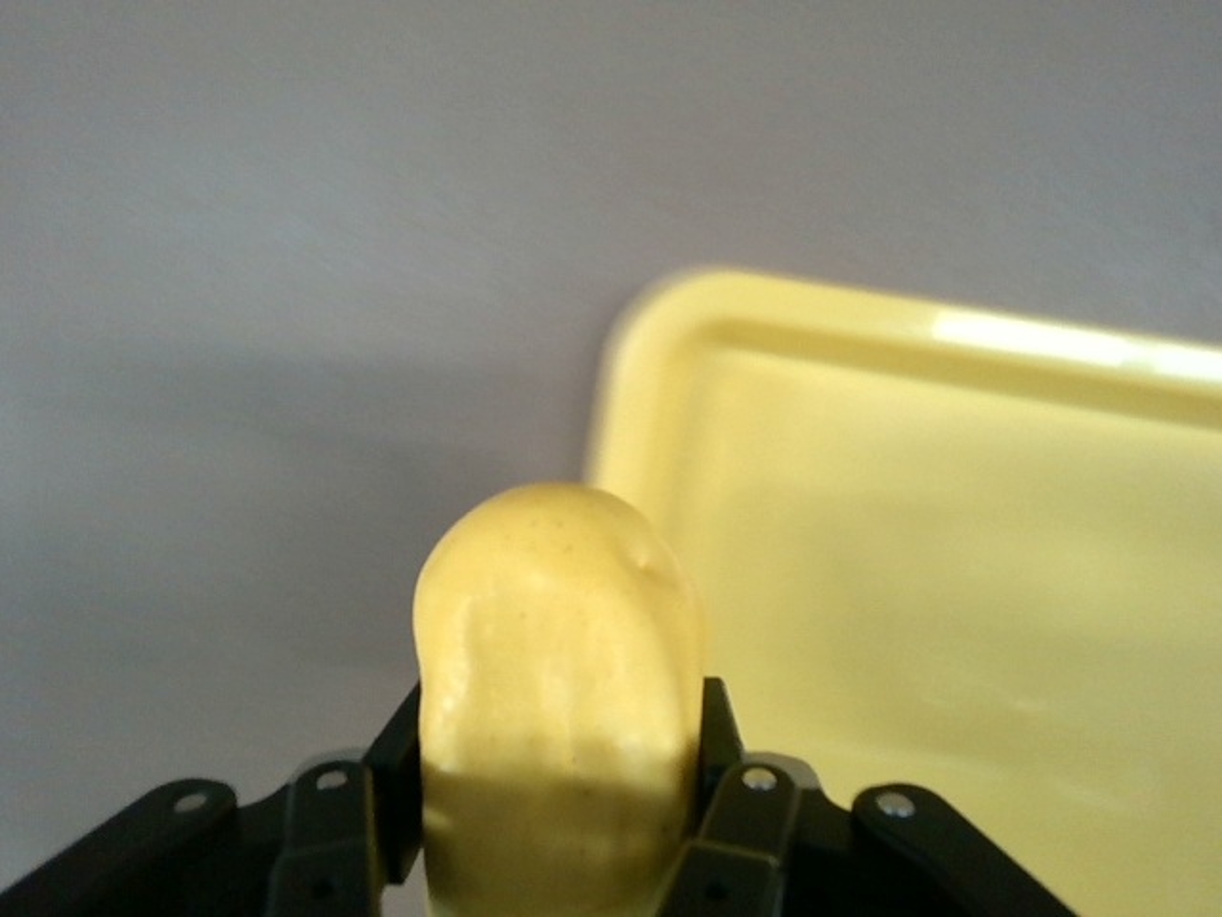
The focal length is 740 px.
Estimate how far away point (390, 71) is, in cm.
26.9
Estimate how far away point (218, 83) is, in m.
0.283
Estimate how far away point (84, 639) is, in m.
0.322
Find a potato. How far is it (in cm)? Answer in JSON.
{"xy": [558, 612], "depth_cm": 12.0}
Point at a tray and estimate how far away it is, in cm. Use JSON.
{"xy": [940, 514], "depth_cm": 25.7}
